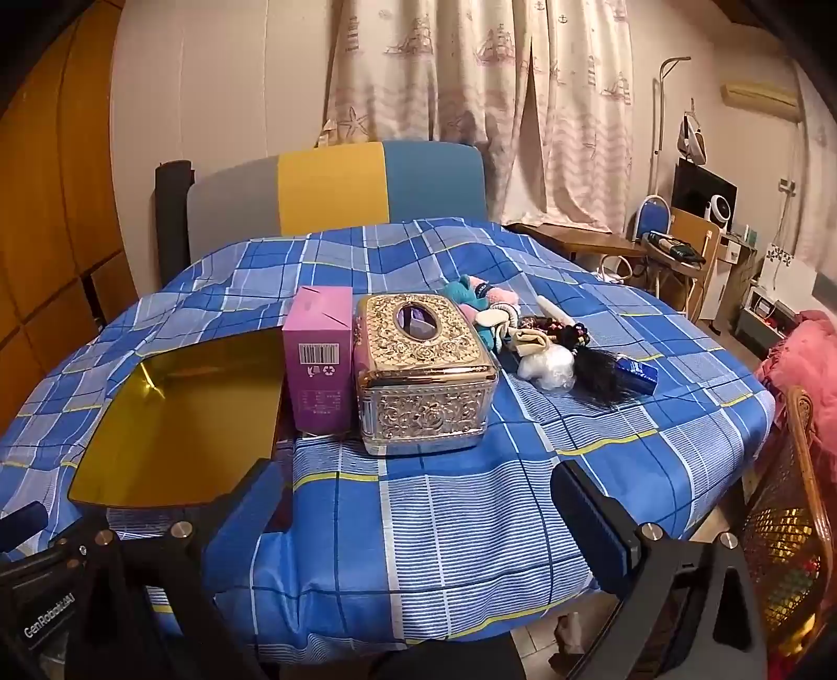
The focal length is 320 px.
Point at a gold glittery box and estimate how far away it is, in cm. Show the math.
Location: (425, 369)
Endpoints: (356, 377), (496, 365)
Size in pixels = √((496 - 356)² + (377 - 365)²) = 141 px
Real size ≈ 11.8 cm
Distance = focal length · real size / size in pixels = 320 · 11.8 / 141 = 26.8 cm
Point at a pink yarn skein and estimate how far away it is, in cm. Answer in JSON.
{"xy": [495, 293], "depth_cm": 56.0}
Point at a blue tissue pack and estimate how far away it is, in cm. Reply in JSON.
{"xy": [641, 376], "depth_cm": 37.1}
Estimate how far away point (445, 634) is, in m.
0.174
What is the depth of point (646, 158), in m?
1.347
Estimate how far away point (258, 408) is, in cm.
35.6
